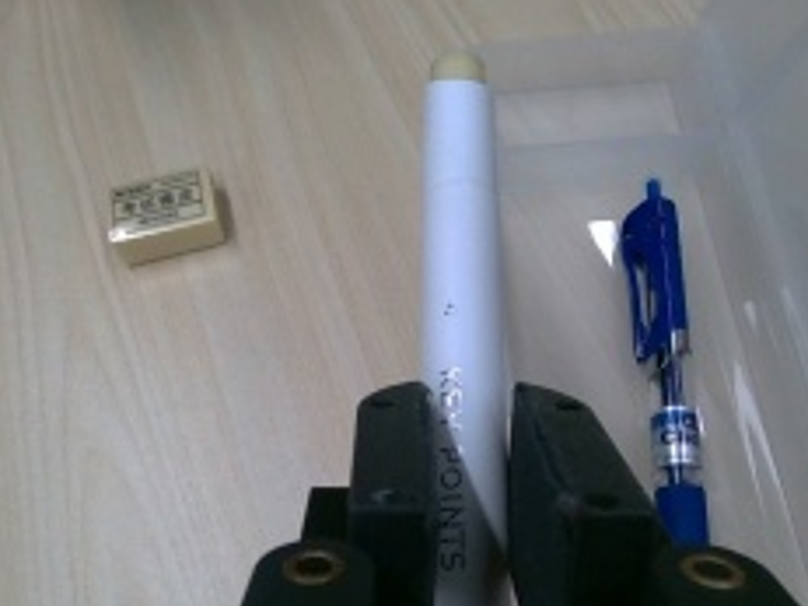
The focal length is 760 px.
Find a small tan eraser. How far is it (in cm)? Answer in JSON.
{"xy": [166, 215], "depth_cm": 22.5}
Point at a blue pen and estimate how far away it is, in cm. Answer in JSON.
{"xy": [652, 222], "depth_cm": 21.5}
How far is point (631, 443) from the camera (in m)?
0.200
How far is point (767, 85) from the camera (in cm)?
20.5
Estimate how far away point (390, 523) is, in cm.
6.8
